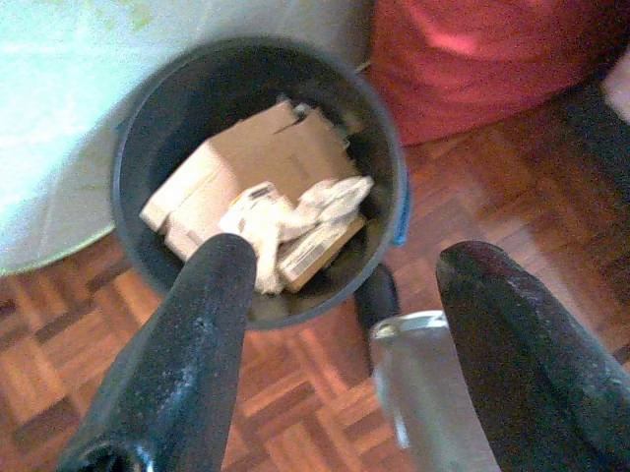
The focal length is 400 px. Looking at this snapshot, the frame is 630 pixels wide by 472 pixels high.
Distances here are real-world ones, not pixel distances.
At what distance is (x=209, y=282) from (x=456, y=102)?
0.54 meters

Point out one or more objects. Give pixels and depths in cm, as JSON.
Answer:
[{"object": "dark round waste bin", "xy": [139, 129], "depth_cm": 40.1}, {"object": "parquet floor", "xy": [296, 394], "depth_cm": 64.0}]

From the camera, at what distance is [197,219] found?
0.48m

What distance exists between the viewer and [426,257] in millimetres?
655

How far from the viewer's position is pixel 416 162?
664 millimetres

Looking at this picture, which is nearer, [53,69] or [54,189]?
[53,69]

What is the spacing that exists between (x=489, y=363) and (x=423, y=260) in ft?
1.96

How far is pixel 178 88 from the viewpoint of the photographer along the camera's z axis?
1.360ft

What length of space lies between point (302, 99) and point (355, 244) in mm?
180

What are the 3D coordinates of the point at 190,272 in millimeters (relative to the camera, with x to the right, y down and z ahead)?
(-25, 8, 79)

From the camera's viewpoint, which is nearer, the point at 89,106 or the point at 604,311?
the point at 89,106

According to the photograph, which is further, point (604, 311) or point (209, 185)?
point (604, 311)

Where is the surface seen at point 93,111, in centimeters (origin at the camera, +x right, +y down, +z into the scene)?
(-21.8, -12.1, 38.8)

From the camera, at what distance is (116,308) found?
0.64 m

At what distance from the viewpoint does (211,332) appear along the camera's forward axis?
0.07m

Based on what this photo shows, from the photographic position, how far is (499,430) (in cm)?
7.4

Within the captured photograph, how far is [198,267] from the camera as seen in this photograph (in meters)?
0.08

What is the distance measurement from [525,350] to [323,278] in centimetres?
39.9
